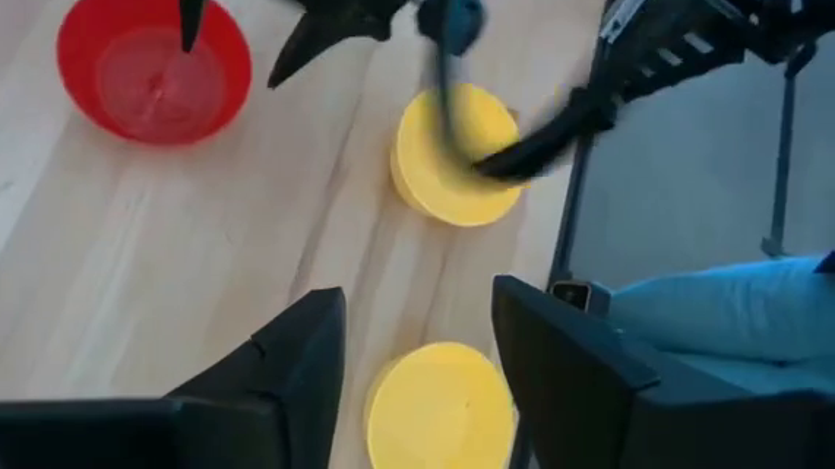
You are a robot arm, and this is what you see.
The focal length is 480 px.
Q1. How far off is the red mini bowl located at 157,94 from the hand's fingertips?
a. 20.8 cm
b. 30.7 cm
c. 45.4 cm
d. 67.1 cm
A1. b

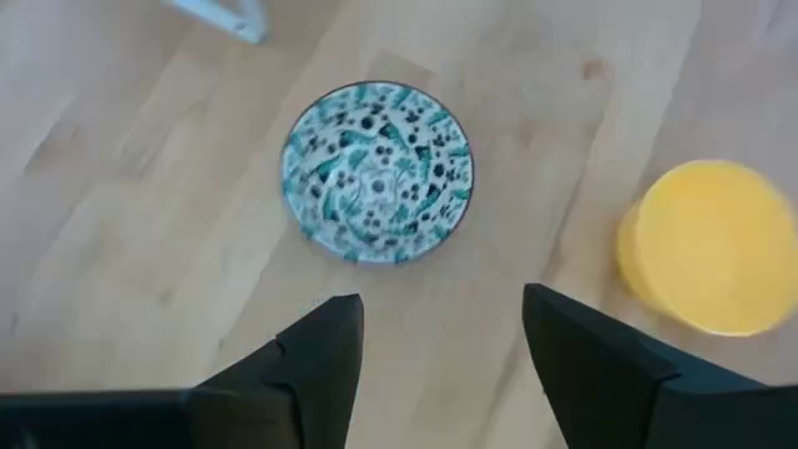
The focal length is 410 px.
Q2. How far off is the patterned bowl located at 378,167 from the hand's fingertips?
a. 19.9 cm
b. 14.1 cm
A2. a

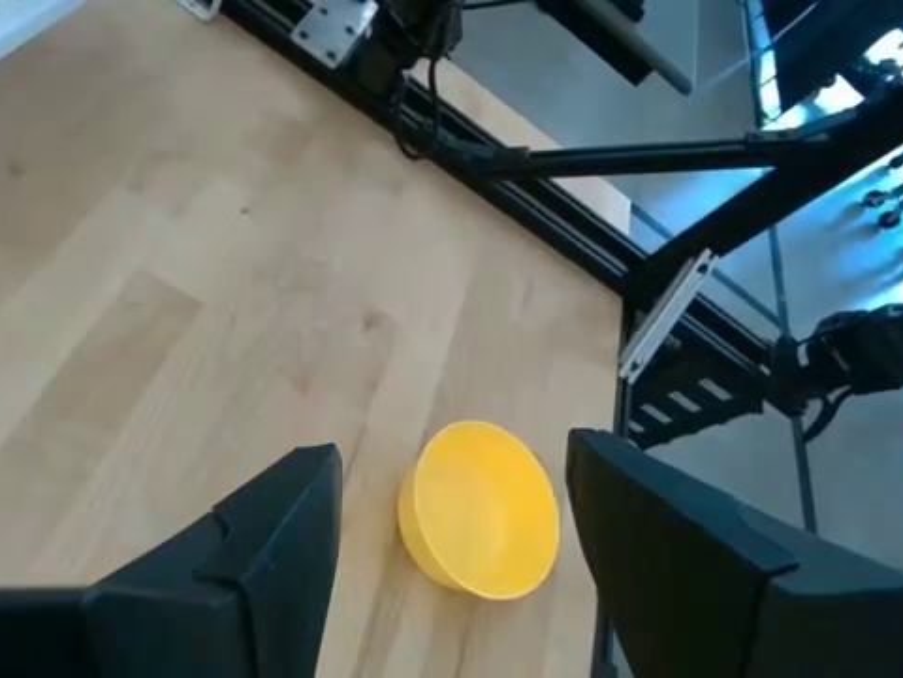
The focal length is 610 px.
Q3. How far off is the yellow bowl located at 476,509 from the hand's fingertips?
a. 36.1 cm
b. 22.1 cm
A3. a

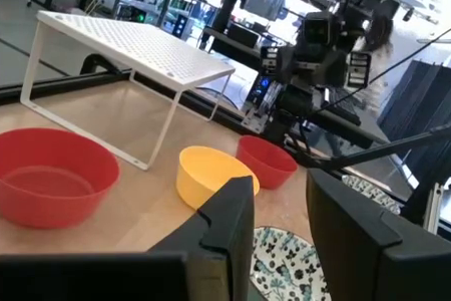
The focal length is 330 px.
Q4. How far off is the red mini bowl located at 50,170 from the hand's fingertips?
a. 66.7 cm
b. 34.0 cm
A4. b

